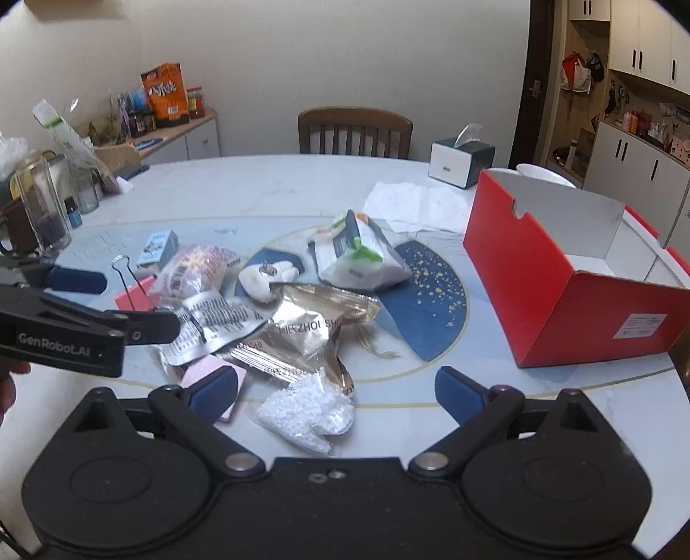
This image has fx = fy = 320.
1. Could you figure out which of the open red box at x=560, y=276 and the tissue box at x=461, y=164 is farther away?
The more distant is the tissue box.
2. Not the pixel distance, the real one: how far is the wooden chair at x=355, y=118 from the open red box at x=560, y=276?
Somewhere around 45.6 inches.
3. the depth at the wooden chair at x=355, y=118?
About 44.4 inches from the camera.
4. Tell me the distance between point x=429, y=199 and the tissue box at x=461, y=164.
Straight line: 4.8 inches.
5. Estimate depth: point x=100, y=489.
The depth is 1.5 inches.
